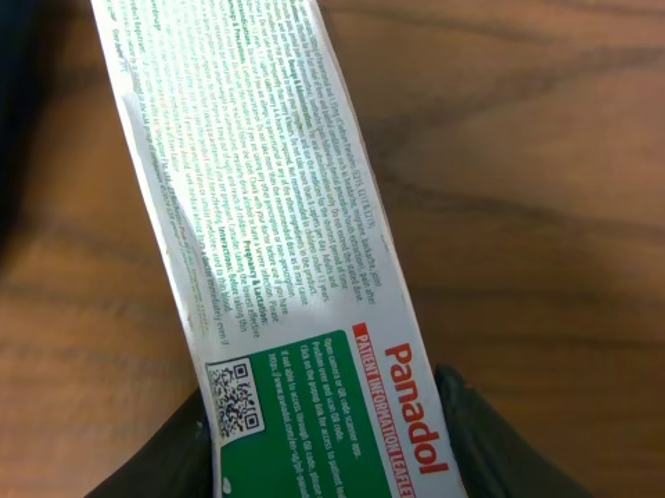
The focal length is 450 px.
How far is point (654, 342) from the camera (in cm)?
11.3
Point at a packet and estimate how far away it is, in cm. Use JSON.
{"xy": [323, 407], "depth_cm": 7.3}
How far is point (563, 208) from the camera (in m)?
0.121
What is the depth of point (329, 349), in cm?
7.5
